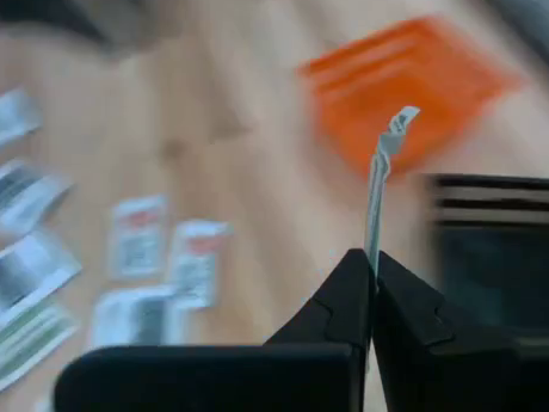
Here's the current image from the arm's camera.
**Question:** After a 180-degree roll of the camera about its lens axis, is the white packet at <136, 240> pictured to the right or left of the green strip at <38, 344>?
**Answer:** left

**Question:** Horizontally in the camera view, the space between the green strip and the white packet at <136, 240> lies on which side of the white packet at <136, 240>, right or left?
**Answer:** left

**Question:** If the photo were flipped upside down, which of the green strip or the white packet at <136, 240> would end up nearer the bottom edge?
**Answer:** the white packet

